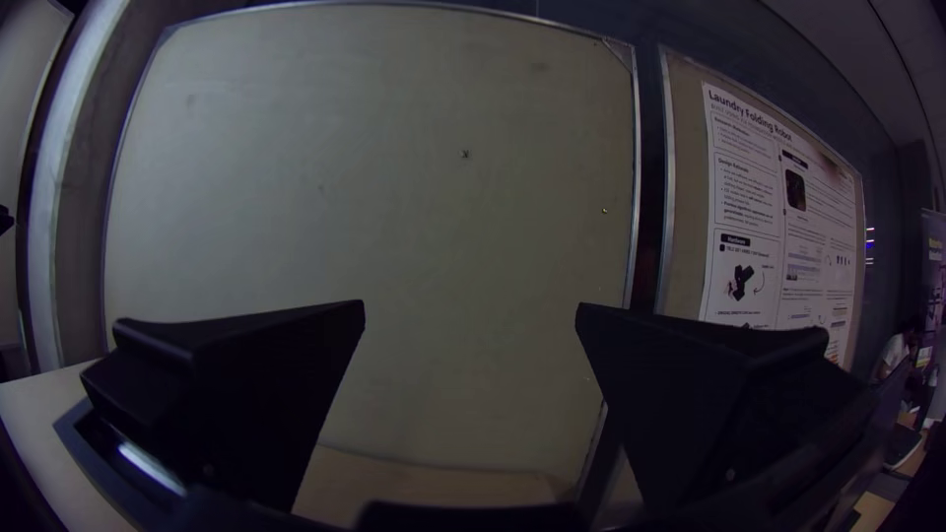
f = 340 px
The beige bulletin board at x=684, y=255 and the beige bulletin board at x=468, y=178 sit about fifty-one centimetres from each other.
